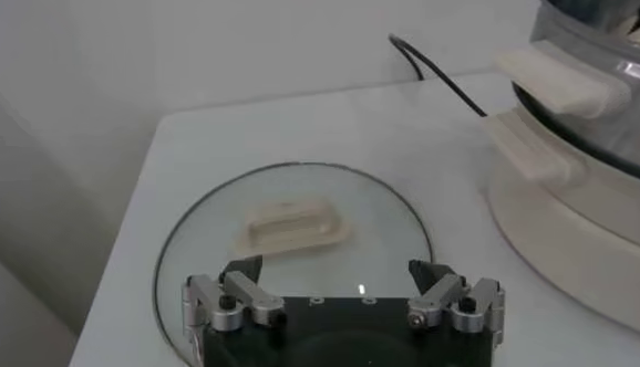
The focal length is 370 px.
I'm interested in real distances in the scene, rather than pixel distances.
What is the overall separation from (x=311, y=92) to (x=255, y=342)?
529 millimetres

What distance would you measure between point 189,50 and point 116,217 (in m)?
0.358

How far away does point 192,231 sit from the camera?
392mm

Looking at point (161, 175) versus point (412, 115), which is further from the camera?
point (412, 115)

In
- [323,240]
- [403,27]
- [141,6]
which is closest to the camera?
[323,240]

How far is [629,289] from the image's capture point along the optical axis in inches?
10.51

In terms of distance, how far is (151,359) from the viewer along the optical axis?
0.957 ft

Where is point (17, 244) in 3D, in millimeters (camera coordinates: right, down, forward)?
(-576, 117, 682)

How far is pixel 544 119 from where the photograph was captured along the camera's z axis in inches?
10.77

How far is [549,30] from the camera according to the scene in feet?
0.862

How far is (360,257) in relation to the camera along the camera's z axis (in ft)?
1.169

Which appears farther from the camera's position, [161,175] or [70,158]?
[70,158]

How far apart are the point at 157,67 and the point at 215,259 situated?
340 millimetres

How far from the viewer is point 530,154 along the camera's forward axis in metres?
0.270

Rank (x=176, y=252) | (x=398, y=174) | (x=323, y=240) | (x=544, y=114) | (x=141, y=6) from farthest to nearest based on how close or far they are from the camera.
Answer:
(x=141, y=6) → (x=398, y=174) → (x=176, y=252) → (x=323, y=240) → (x=544, y=114)

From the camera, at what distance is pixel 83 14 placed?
0.482 metres

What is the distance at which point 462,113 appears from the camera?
0.552m

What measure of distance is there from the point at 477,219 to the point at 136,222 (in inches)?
14.80

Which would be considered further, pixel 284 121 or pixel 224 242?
pixel 284 121

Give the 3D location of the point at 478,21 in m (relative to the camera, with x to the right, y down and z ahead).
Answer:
(0.260, -0.265, 0.595)

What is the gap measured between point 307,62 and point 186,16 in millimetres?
189

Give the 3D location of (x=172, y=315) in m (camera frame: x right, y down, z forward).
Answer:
(-0.130, 0.116, 0.319)

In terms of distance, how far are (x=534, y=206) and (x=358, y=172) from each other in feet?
0.648
